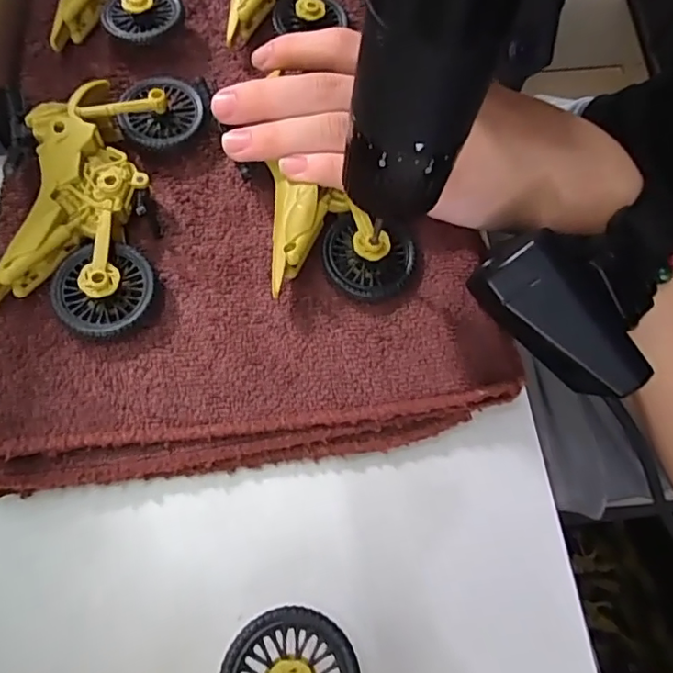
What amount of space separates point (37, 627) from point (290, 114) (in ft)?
0.653

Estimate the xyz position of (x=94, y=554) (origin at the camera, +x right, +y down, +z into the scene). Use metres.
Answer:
(-0.081, 0.072, 0.182)

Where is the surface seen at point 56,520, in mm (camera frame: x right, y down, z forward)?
(-96, 62, 186)

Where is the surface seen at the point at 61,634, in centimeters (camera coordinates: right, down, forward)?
(-8.7, 9.3, 17.2)

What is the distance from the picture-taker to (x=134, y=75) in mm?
247

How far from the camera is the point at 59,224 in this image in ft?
0.649

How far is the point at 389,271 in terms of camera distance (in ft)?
0.716

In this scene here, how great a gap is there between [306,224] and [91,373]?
0.097m

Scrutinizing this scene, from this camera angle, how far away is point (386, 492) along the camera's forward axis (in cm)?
19.5

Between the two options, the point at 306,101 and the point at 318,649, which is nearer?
the point at 318,649

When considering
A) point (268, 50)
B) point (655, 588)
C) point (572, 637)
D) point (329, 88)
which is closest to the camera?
point (572, 637)

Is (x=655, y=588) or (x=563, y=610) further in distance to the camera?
(x=655, y=588)

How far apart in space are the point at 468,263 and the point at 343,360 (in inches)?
2.62

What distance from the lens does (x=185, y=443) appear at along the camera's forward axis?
0.625 ft

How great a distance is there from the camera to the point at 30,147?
21.4 centimetres

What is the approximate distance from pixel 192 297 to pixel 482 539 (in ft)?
0.455

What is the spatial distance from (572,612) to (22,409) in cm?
20.1

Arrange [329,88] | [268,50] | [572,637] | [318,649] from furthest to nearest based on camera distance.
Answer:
[268,50] > [329,88] > [572,637] > [318,649]

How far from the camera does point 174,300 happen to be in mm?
211

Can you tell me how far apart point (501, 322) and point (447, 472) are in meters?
0.062

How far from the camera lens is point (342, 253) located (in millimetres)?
215

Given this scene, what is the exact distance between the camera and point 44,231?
7.68 inches

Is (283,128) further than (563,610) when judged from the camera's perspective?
Yes
